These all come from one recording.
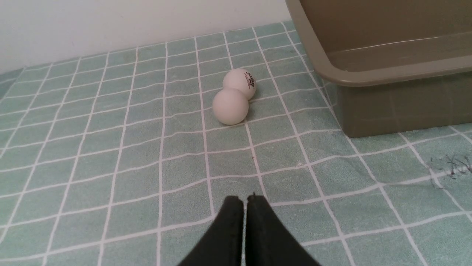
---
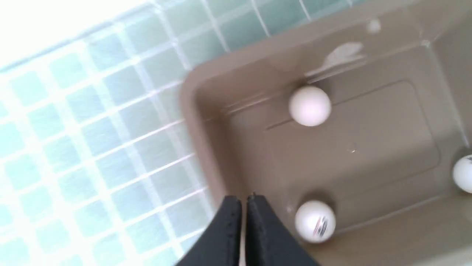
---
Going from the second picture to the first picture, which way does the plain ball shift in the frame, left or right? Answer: left
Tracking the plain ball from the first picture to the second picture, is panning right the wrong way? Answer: no
